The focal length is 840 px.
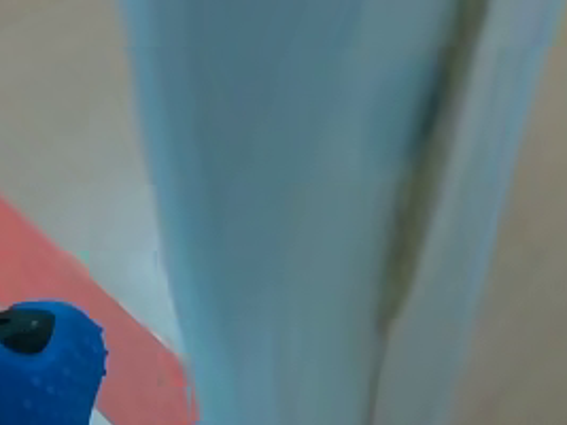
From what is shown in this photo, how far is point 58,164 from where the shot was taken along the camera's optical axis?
22.0 centimetres

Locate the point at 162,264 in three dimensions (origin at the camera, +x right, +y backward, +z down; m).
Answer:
(-0.028, -0.200, 0.013)

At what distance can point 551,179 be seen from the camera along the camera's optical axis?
0.220 m

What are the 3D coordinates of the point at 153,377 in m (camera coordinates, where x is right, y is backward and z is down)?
(-0.028, -0.180, 0.035)

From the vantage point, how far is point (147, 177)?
217 millimetres

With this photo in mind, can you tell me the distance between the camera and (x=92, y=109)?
23.2cm

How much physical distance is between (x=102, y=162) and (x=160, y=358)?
0.198ft

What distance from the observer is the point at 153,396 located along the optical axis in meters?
0.177

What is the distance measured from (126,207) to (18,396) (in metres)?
0.117

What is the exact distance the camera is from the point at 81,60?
0.803ft

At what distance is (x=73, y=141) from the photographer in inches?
8.84

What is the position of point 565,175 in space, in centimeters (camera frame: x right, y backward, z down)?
(7.6, -22.1, -1.0)

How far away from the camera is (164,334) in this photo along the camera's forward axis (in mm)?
187

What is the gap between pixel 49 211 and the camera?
21.0 cm

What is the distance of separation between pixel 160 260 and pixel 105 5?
9.6 centimetres
